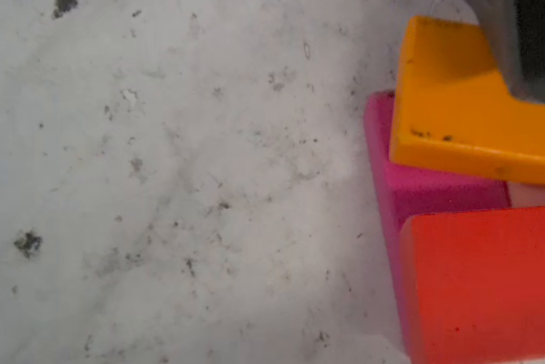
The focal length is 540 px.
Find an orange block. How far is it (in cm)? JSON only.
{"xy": [466, 127], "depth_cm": 11.6}
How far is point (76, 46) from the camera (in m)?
0.143
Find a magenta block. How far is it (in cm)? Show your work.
Location: (412, 191)
Edges: (381, 217), (508, 194)
Size in the image = √((508 − 381)² + (217 − 194)²) = 129 px
True size ≈ 3.1 cm
Distance from the camera = focal length × true size ÷ size in the image = 540 × 3.1 ÷ 129 = 13.0 cm
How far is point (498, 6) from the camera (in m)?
0.089
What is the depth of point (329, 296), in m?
0.136
